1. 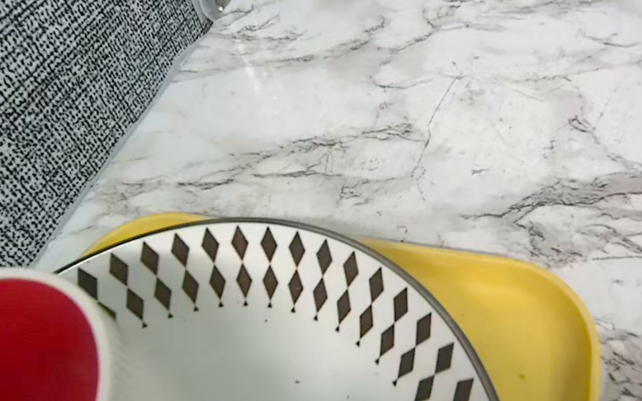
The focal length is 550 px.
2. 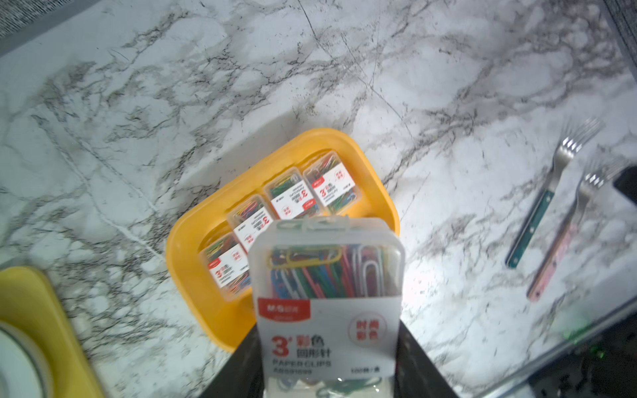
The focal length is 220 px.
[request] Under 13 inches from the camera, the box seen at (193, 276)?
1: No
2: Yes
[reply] 2
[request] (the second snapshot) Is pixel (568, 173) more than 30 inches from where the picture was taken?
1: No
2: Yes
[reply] 1
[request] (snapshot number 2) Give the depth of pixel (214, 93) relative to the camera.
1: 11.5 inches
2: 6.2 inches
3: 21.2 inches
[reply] 1
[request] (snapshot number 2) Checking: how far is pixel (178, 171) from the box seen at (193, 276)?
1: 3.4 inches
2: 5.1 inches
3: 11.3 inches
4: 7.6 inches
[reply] 2
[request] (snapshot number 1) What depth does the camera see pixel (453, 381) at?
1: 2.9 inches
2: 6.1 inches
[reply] 2
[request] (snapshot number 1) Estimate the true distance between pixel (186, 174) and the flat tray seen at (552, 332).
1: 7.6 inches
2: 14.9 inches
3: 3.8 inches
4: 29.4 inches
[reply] 1
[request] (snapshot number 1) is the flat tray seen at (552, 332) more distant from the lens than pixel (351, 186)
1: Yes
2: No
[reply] 2
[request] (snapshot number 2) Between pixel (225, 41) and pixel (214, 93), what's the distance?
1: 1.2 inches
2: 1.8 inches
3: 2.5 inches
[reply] 3
